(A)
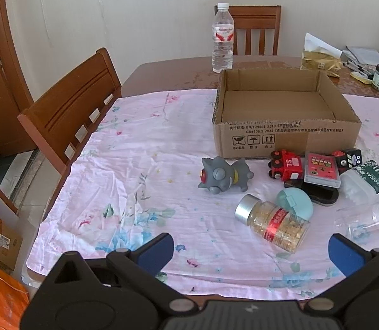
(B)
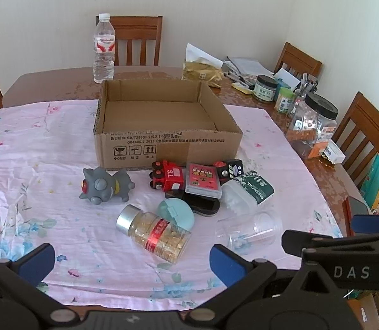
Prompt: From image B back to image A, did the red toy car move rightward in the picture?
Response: yes

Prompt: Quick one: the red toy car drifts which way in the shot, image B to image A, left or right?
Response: right

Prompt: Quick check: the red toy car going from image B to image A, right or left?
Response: right

